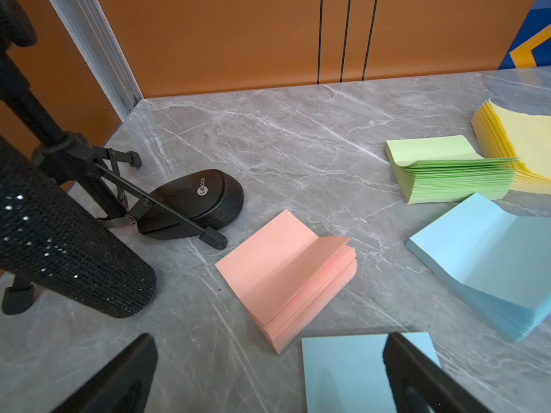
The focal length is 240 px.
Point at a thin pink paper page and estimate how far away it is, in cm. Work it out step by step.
Location: (284, 237)
Edge pixels: (229, 285), (299, 221)
Span in pixels = √((299 − 229)² + (285 − 221)²) = 95 px
True span ≈ 7.4 cm
Distance from the camera = focal length × true span ÷ span in pixels = 240 × 7.4 ÷ 95 = 18.7 cm
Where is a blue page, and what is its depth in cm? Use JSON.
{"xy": [349, 394], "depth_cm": 12.8}
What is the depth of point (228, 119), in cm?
33.3
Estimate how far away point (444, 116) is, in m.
0.284
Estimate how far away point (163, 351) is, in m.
0.159
